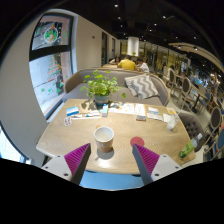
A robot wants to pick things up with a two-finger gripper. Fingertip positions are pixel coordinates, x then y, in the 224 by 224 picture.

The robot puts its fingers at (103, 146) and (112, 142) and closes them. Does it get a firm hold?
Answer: No

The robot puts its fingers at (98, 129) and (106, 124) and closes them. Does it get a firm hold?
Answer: No

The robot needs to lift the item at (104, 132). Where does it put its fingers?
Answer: [[95, 144], [115, 141]]

